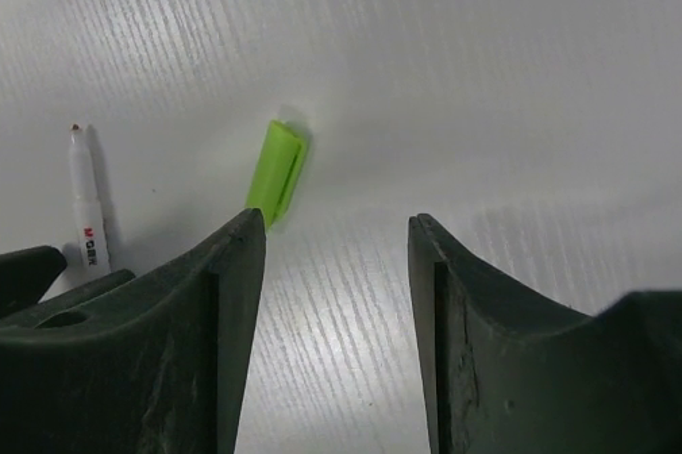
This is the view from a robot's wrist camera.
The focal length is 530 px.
Operator: Which side of the image should the pen barrel at pixel (87, 210) move toward to become horizontally centred?
Robot: Right.
Operator: Hey, how would you shift the light green pen cap at pixel (285, 145) so it ends up where the pen barrel at pixel (87, 210) is? Use the camera's left/right, up/down and forward/back. [meters]
Robot: Left: 0.082 m, down: 0.025 m, forward: 0.026 m.
